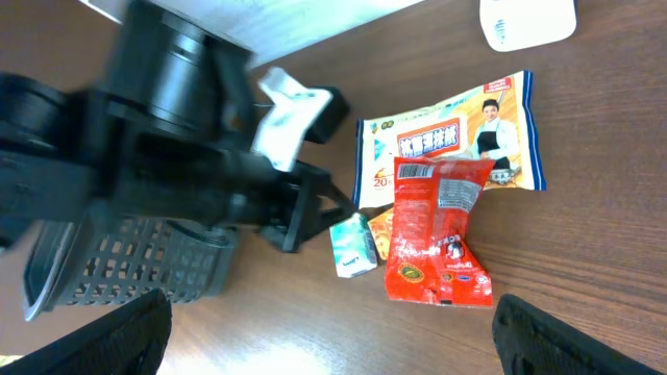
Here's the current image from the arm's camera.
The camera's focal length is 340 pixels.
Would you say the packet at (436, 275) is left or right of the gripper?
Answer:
right
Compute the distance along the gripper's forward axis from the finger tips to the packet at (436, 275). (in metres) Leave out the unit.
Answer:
0.205
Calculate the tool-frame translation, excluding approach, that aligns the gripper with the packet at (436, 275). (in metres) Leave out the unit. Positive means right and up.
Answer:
(0.107, -0.154)
